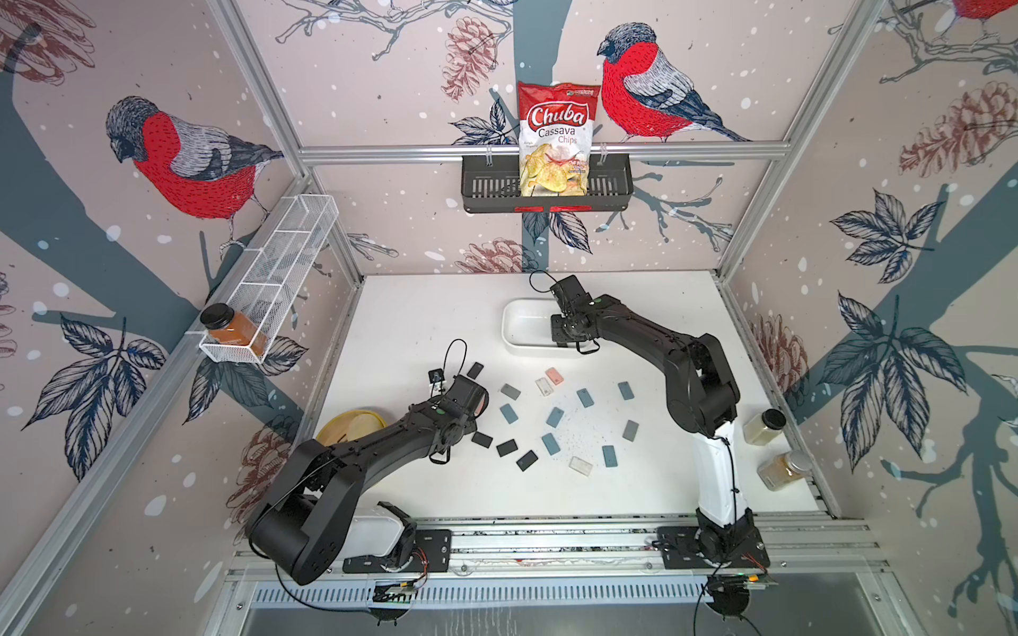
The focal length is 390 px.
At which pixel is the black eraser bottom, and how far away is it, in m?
(525, 461), 0.856 m
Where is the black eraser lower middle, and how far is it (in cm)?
(503, 449), 87.3 cm
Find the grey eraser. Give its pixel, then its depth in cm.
(510, 391), 96.9 cm
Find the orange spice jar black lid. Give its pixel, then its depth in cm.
(226, 326), 60.7 cm
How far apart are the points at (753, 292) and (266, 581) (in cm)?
134.8
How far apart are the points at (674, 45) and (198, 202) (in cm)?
97.8
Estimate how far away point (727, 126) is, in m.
0.939
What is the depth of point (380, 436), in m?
0.537
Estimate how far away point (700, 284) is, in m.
1.215
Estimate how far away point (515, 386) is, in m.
0.973
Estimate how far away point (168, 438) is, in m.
0.625
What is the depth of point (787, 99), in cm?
88.1
